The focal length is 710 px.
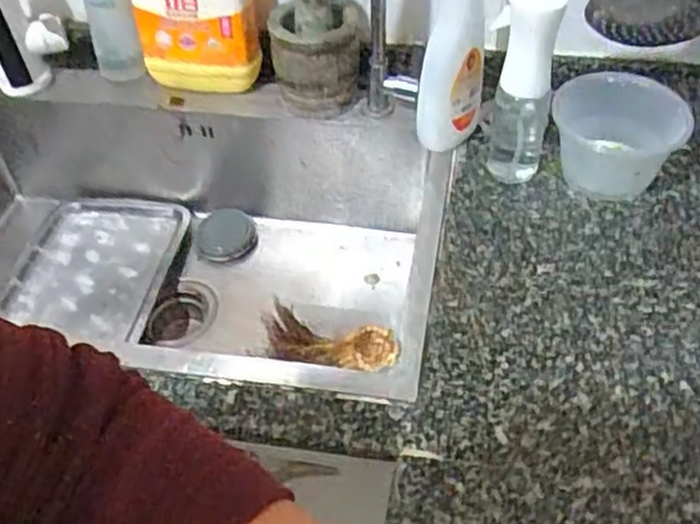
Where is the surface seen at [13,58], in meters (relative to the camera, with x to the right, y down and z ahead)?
(-0.427, -0.261, 0.924)

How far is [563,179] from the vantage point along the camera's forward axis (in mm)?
778

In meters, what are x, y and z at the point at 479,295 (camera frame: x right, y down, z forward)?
(0.130, 0.033, 0.706)

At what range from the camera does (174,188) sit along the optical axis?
1.069 metres

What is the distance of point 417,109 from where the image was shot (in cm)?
87.1

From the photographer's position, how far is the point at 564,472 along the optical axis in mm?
576

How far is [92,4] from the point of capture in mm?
891

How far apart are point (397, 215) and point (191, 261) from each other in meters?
0.305

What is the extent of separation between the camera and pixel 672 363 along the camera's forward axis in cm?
62.8

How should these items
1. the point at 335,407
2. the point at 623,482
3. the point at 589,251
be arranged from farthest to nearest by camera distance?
the point at 589,251
the point at 335,407
the point at 623,482

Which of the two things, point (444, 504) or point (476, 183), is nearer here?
point (444, 504)

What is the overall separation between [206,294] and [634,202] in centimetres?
57.6

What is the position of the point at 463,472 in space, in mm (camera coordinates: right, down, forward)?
(94, 171, 585)

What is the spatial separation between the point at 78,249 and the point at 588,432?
0.755m

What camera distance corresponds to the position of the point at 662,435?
584 millimetres

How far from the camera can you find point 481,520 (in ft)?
1.823

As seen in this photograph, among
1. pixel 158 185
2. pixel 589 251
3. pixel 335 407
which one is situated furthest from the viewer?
pixel 158 185

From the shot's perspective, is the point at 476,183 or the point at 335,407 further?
the point at 476,183

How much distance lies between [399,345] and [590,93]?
35.9cm

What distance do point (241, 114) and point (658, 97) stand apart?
1.681 feet

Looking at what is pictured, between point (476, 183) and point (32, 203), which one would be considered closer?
point (476, 183)

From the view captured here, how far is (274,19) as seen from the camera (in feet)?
2.822

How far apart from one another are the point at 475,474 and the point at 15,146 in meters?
0.821
